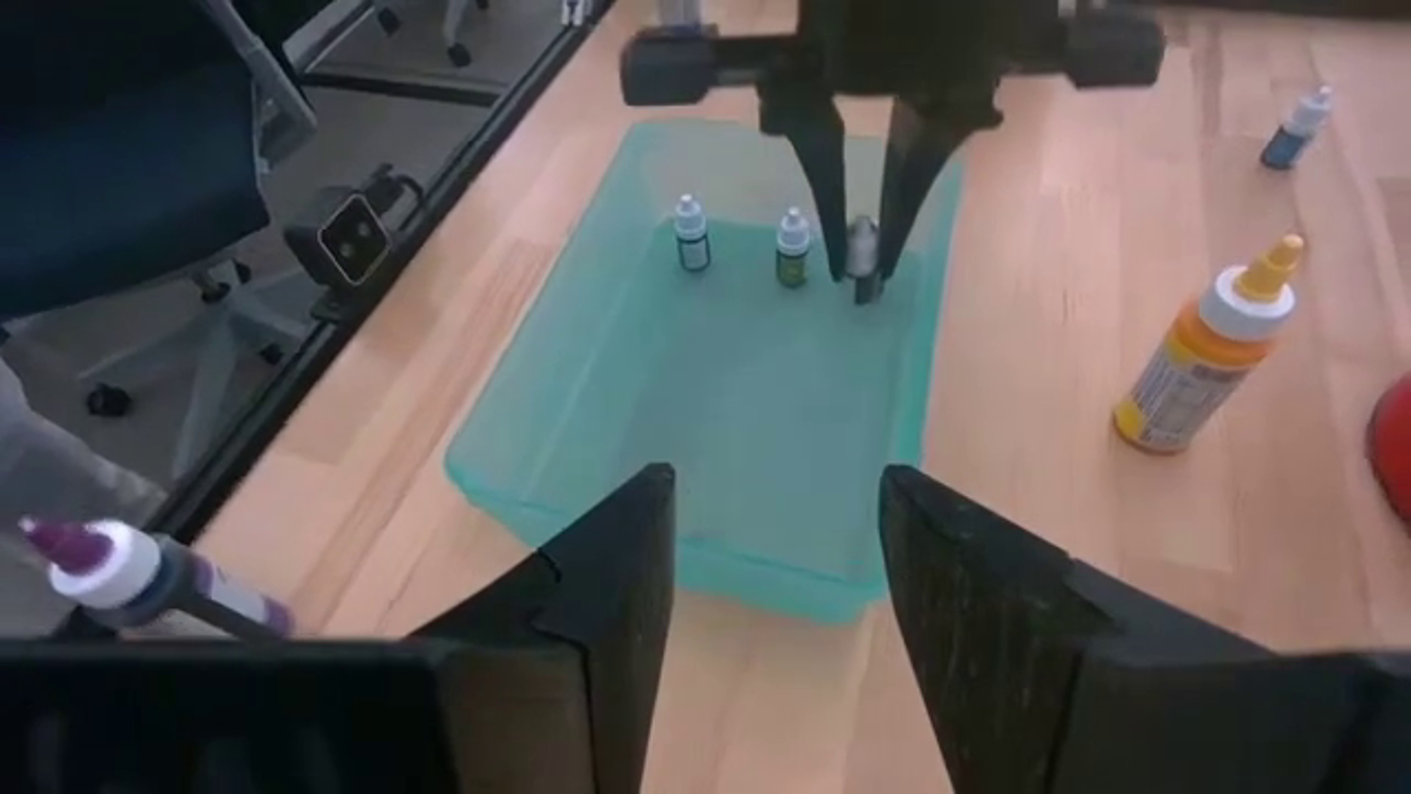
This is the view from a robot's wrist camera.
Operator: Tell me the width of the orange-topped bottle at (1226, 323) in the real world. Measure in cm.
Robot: 3 cm.
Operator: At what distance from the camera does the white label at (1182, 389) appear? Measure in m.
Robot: 0.30 m.
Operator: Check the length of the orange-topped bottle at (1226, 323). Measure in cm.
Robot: 11 cm.
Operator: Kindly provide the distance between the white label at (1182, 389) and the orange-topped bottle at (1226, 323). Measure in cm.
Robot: 4 cm.
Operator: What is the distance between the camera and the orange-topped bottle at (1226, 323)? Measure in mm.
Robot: 273 mm.
